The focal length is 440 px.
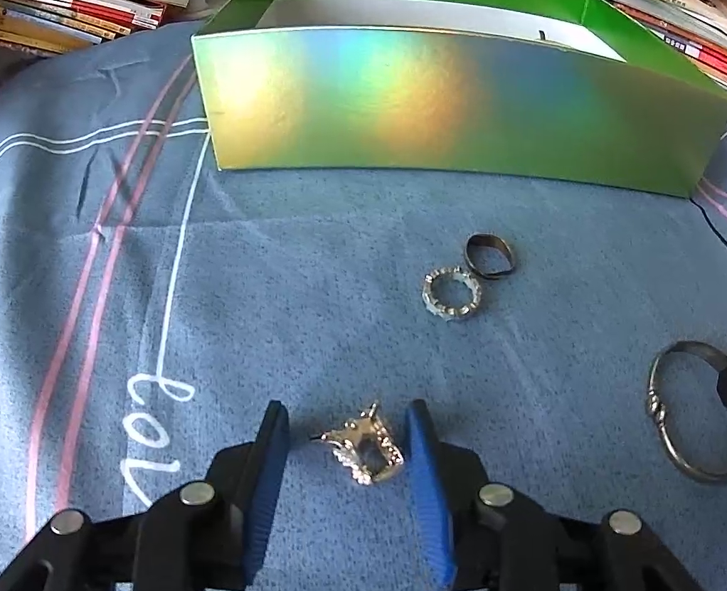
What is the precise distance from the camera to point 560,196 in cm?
20.3

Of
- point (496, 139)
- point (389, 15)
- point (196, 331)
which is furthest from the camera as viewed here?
point (389, 15)

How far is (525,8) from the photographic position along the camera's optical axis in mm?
299

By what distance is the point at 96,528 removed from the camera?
6.3 cm

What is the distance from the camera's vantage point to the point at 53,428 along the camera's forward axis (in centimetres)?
12.1

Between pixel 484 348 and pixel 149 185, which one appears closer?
pixel 484 348

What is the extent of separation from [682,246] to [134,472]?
265mm

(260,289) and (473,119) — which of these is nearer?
(260,289)

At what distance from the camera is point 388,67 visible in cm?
16.4

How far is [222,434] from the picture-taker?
12.7 cm

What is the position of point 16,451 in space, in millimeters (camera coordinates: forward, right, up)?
(113, -124, -56)

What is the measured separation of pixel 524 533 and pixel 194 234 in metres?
0.169

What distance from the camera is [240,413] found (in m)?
0.132

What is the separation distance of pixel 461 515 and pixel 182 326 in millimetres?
118

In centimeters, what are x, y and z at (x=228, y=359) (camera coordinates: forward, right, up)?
(14.3, -4.6, -2.2)

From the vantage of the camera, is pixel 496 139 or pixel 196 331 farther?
pixel 496 139

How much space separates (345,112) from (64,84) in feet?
1.036

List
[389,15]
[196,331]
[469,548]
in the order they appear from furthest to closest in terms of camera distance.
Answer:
[389,15] > [196,331] > [469,548]

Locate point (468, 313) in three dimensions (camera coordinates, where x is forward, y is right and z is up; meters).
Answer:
(0.154, 0.038, -0.007)

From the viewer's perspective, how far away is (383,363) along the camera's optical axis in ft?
0.475

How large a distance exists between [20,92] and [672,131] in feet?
1.749

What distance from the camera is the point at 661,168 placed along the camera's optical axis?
0.197m

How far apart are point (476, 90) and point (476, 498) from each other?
0.529 ft
